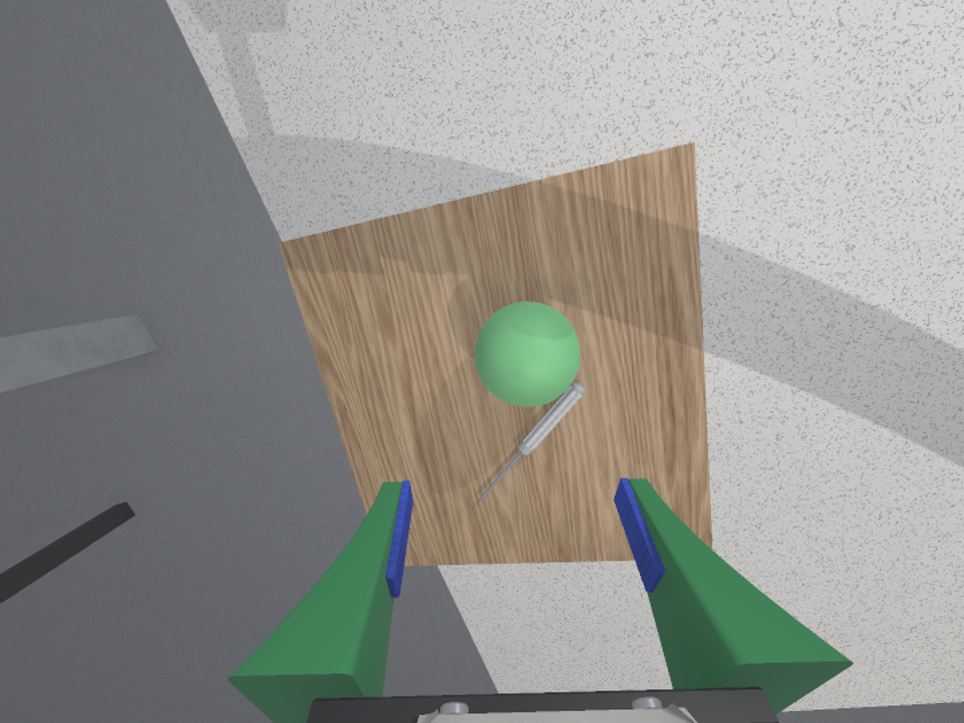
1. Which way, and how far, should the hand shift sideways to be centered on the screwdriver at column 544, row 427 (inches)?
right by 1.7 inches
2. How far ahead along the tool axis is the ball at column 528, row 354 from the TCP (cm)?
11.3 centimeters
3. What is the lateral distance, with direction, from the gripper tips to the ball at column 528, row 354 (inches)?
right by 0.8 inches
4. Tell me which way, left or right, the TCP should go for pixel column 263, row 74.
left
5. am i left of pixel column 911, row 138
yes
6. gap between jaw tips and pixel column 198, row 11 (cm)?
39.0 centimeters
